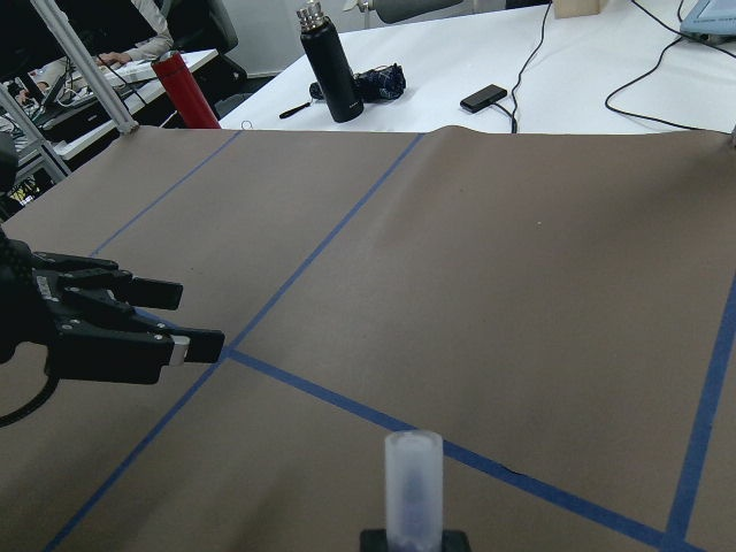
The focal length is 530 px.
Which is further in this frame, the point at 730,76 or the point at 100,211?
the point at 100,211

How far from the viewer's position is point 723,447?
312mm

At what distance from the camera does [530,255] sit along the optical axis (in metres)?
0.481

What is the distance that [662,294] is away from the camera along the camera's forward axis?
1.326 ft

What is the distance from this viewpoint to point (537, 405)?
1.225ft

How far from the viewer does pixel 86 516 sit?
43.5 cm

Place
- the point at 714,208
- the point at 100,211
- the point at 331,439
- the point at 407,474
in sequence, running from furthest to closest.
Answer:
the point at 100,211 > the point at 714,208 > the point at 331,439 > the point at 407,474

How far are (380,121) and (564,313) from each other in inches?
27.93

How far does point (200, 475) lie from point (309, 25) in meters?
0.832

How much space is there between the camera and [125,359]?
310mm

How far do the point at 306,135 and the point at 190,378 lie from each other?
0.466 metres

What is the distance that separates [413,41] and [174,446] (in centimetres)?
114.1

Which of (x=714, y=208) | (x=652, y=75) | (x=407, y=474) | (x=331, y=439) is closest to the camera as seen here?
(x=407, y=474)

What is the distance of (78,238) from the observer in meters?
0.852

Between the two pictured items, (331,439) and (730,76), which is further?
(730,76)

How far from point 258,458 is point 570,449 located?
235 millimetres

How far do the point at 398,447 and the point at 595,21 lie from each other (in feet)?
3.712

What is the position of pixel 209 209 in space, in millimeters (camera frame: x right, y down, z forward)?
(-229, -93, 769)

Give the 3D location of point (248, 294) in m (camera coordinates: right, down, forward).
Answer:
(-0.132, 0.023, 0.587)

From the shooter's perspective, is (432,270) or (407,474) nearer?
(407,474)

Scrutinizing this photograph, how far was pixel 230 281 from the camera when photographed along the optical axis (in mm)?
618

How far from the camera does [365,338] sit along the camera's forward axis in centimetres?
47.7

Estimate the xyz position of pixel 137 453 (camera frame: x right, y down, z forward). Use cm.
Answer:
(-20.4, 15.9, 46.9)
